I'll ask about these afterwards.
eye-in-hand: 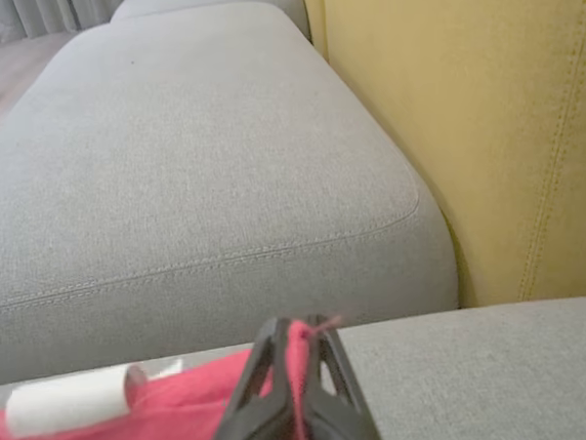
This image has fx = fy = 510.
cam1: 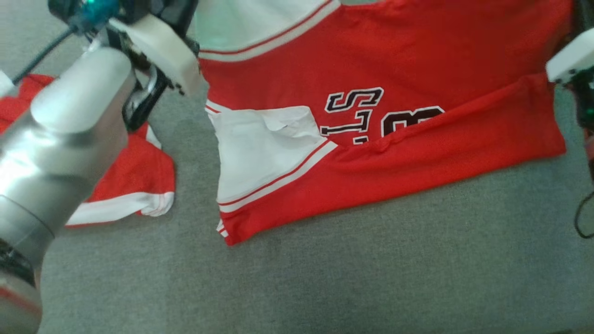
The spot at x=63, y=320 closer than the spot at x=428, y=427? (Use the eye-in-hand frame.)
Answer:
nope
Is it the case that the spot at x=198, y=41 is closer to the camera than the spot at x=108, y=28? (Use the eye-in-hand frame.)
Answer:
yep
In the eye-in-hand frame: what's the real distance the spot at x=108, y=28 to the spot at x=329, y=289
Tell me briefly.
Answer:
It comes to 102.9 cm.
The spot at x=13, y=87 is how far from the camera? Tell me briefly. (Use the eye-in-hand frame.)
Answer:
Somewhere near 232.3 cm.
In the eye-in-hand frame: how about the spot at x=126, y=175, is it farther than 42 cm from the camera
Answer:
yep
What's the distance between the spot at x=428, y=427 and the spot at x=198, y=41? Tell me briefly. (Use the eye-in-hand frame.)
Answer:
The distance is about 88.0 cm.
